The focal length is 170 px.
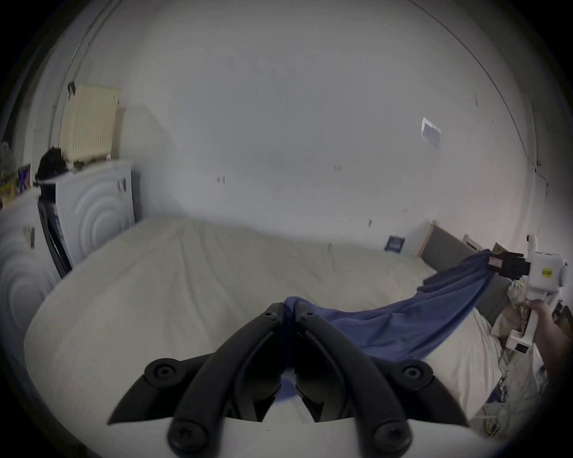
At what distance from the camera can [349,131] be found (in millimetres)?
820

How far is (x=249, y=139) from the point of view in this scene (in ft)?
2.677

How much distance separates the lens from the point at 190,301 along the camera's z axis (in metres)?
0.418

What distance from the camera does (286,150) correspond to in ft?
2.795

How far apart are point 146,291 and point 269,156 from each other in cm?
82.8

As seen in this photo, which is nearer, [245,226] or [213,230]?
[213,230]

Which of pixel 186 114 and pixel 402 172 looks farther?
pixel 402 172

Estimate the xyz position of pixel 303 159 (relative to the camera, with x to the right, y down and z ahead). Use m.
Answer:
(0.088, -0.381, 0.878)

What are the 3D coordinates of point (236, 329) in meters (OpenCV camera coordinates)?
(-0.131, 0.259, 0.382)

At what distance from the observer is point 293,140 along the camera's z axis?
832 millimetres

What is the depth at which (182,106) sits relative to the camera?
0.692 meters

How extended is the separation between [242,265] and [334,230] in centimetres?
65.1

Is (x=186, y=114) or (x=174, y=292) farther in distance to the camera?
(x=186, y=114)

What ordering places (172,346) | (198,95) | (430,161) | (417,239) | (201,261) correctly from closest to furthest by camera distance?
(172,346)
(201,261)
(198,95)
(430,161)
(417,239)

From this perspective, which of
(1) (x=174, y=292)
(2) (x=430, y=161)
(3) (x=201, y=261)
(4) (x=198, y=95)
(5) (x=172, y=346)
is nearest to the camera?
(5) (x=172, y=346)

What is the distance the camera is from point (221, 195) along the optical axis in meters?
0.928

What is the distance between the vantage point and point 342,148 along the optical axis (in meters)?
0.859

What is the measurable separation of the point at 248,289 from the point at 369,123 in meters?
1.056

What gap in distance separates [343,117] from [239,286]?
975 millimetres

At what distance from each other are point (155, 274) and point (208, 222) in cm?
48.7

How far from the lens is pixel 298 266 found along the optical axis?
720 mm

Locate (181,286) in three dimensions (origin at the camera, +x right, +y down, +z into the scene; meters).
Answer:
(-0.336, 0.181, 0.454)

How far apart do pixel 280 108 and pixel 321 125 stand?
240mm
